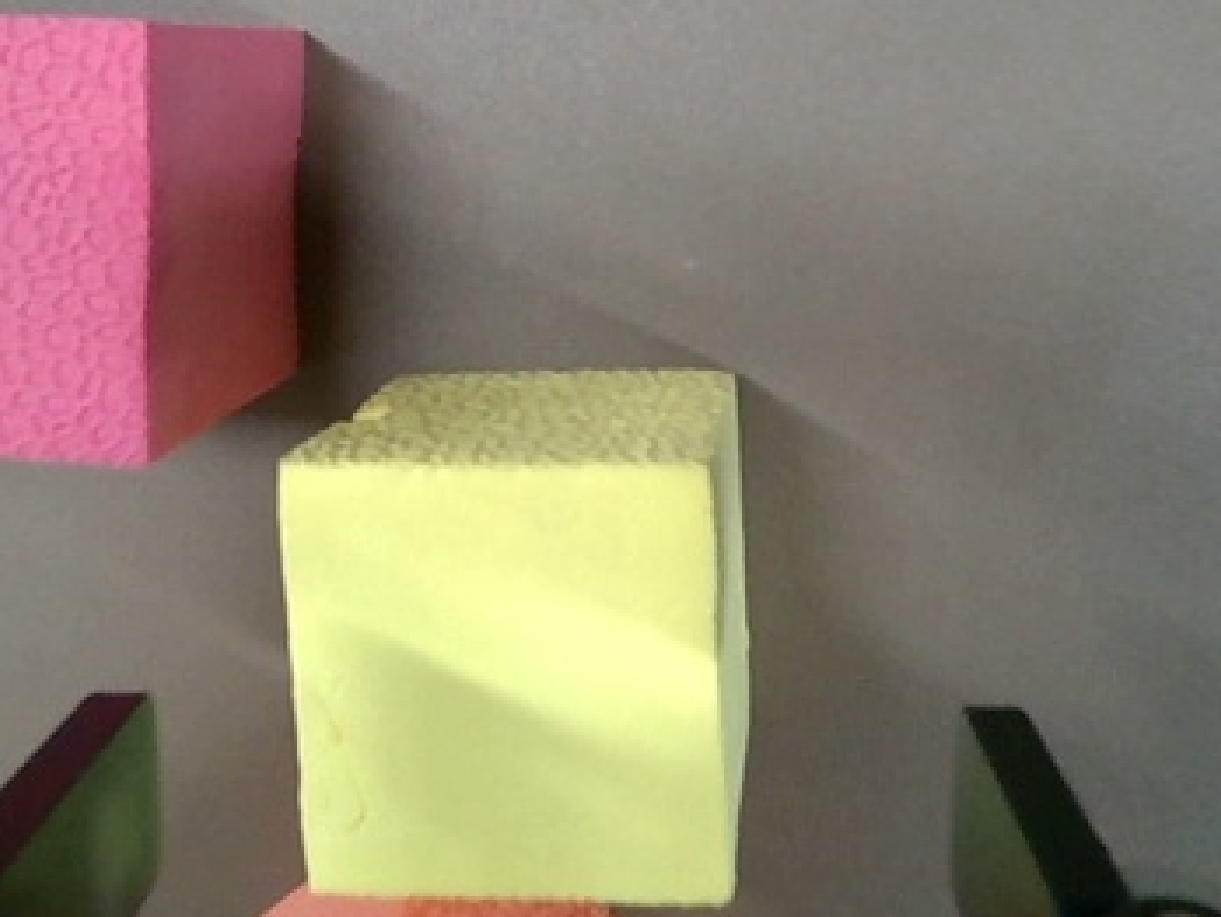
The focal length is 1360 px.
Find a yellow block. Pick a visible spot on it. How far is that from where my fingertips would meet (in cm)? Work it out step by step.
Where the fingertips would meet: pixel (559, 776), depth ≈ 16.4 cm
Yellow block: pixel (512, 547), depth ≈ 17.9 cm
Forward = object depth − fingertip depth = 17.9 − 16.4 = 1.5 cm
Right of the fingertips ≈ -0.7 cm
Down from the fingertips ≈ -2.5 cm
Distance = √(forward² + right² + down²) = √(1.5² + (-0.7)² + (-2.5)²) = 3.0 cm
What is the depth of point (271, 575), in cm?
24.8
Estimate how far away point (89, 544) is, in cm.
25.1
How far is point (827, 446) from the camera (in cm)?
23.2
